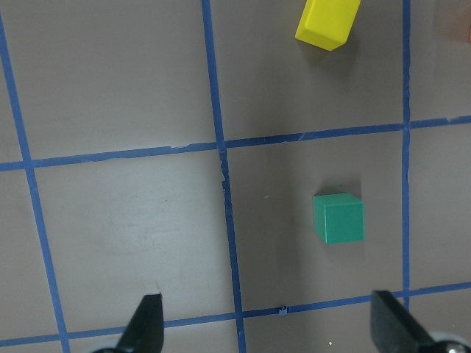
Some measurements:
camera depth of the green block:
16 inches
